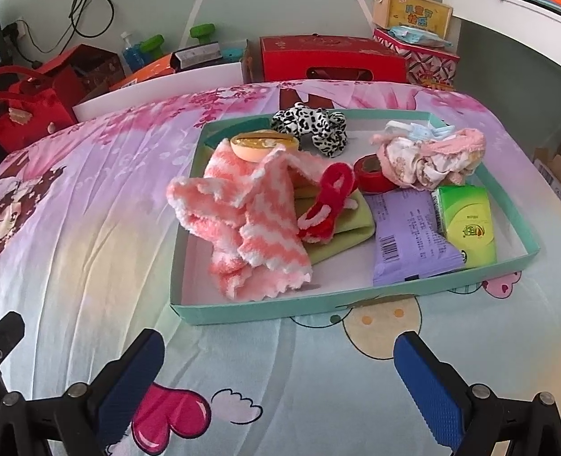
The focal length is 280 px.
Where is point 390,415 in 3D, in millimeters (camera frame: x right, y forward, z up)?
(65, 124, -107)

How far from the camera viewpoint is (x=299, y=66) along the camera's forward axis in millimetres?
522

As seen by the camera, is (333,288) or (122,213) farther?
(122,213)

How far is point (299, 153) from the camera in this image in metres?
0.205

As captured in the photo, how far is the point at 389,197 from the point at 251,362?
6.27 inches

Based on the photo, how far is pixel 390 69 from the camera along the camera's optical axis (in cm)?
52.8

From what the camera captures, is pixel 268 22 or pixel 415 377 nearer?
pixel 415 377

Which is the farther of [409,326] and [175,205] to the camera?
[409,326]

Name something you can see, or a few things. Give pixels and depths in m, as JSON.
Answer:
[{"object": "green cloth", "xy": [343, 230], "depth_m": 0.200}, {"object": "purple packet", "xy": [410, 239], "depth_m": 0.167}, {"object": "cartoon-print bedsheet", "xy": [69, 257], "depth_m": 0.215}, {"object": "leopard-print scrunchie", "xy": [312, 126], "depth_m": 0.263}, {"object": "pink-and-white fuzzy sock", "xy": [244, 221], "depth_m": 0.157}, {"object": "green tissue pack", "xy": [469, 221], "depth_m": 0.169}]

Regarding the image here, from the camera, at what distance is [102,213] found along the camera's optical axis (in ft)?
0.836

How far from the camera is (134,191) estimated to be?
0.274 m

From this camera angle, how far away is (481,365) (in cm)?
13.3

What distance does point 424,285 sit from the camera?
6.26 inches

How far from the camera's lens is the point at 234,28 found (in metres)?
0.645

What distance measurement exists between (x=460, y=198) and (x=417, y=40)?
598 mm

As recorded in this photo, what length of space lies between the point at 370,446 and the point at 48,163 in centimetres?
58.3

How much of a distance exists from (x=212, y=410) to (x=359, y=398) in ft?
0.288

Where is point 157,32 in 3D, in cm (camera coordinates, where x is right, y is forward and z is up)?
(-35.8, 61.2, 59.5)
